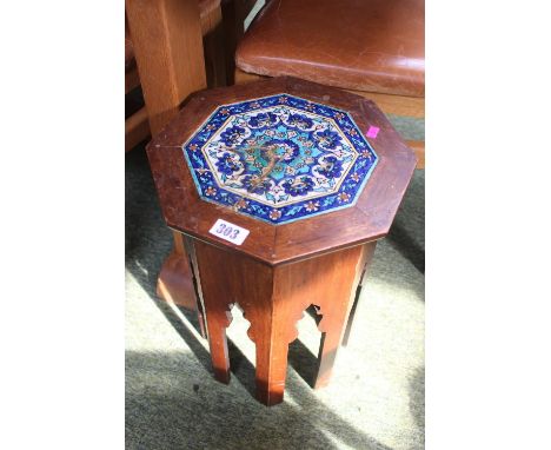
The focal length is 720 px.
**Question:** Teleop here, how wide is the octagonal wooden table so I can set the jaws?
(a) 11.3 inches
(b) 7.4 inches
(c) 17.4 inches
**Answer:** a

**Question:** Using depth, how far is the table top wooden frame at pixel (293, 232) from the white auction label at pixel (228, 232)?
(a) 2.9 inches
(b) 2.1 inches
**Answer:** a

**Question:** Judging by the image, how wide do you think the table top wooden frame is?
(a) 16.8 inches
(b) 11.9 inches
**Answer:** b

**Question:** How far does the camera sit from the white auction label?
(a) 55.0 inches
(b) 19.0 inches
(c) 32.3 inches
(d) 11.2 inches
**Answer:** c

